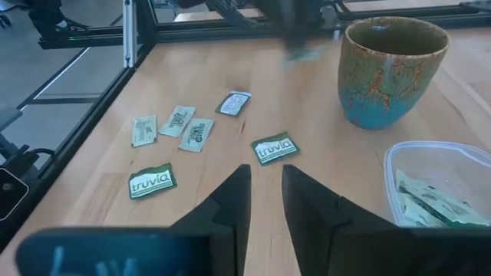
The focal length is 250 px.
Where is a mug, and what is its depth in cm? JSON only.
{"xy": [394, 47], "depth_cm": 29.9}
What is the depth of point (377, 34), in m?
0.299
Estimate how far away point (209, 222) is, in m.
0.058
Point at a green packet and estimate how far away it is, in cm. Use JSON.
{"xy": [152, 180], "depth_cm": 29.0}
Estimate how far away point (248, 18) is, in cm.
56.0
